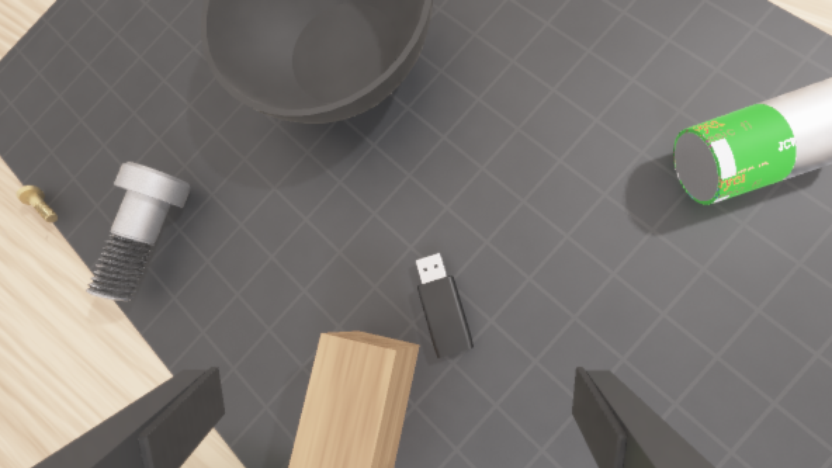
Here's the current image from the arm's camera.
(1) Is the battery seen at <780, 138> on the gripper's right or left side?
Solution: Right
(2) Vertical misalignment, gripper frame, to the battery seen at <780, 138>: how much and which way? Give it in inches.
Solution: Up 2.3 inches
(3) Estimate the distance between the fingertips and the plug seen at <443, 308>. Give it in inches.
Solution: ~3.6 inches
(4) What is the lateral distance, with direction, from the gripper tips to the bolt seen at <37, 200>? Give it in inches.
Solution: Left 8.9 inches
